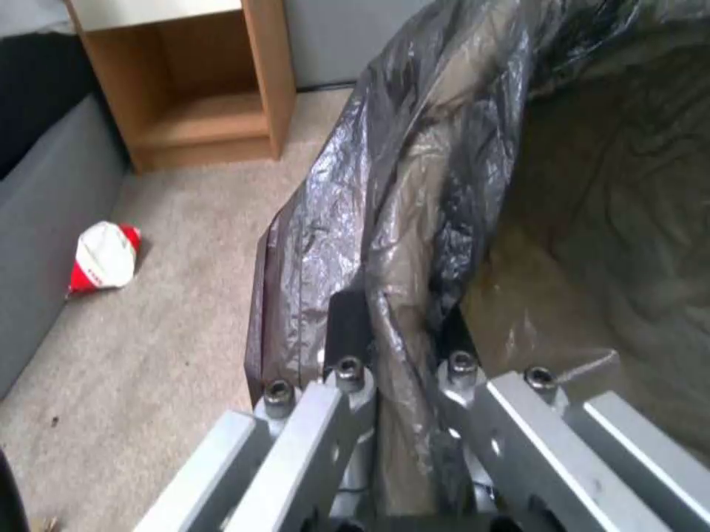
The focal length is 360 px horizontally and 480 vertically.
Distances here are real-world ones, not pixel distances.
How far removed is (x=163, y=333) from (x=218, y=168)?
41.4cm

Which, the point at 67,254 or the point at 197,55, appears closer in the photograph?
the point at 67,254

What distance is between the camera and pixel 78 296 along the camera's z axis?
709 mm

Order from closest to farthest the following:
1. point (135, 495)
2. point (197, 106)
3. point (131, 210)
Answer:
point (135, 495)
point (131, 210)
point (197, 106)

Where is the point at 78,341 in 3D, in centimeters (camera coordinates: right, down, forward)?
(-49.6, 9.7, 64.3)

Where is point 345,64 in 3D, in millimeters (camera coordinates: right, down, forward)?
(-31, -477, 1121)

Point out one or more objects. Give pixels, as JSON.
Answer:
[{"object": "trash bin", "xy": [444, 170]}]

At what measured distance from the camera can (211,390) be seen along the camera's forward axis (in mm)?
565

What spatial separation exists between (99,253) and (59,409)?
23.3cm

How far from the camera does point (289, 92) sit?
106.0cm

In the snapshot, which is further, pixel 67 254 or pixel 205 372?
pixel 67 254

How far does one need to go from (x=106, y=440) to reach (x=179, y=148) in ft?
1.994

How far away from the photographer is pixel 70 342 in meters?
0.644

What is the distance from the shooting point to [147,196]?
890 millimetres

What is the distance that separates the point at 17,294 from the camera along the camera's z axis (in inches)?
23.81

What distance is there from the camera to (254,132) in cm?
93.1

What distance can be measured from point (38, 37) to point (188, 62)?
15.74 inches

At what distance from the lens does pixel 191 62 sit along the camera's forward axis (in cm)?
105.4
